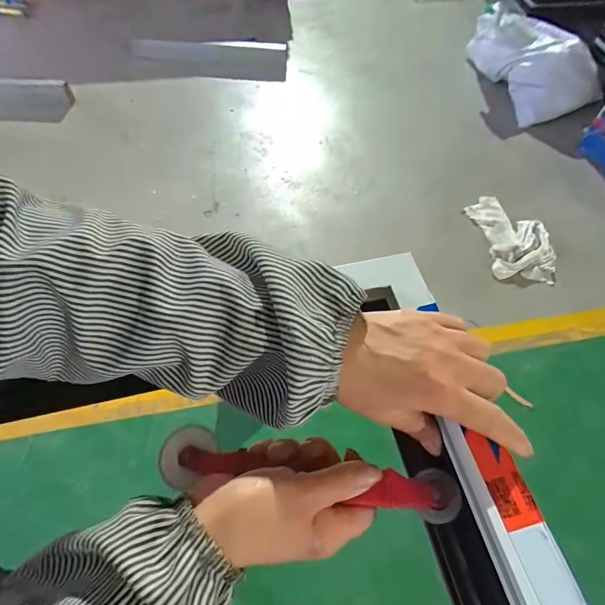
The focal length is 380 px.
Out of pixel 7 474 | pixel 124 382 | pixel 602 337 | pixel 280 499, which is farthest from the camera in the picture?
pixel 602 337

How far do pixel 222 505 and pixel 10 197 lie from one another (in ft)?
0.712

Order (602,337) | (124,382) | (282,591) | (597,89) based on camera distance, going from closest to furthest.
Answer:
(124,382), (282,591), (602,337), (597,89)

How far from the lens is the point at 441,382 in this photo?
0.753 ft

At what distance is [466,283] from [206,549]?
1.432m

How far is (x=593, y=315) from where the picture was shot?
1371mm

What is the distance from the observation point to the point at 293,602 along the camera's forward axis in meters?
0.859

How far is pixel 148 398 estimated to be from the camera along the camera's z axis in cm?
113.6

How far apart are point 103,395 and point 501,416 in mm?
301

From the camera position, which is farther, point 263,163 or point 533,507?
point 263,163

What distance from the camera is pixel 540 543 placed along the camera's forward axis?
0.706 ft

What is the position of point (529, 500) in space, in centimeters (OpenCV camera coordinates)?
(13.5, 11.8, 22.6)

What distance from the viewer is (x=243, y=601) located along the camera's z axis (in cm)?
85.4

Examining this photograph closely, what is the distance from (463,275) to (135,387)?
1.370 m

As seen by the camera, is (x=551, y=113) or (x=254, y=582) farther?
(x=551, y=113)

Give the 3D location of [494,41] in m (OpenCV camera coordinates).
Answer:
(0.953, -1.293, 1.888)

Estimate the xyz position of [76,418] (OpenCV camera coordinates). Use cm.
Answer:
(-65.3, 33.6, 110.2)

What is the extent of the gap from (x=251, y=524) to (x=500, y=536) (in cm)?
14.4

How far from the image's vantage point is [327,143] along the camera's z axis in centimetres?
187.1

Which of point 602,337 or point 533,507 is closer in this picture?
point 533,507

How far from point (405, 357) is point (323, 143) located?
71.45 inches

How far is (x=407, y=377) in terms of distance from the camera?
9.14 inches

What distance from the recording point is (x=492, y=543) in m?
0.224
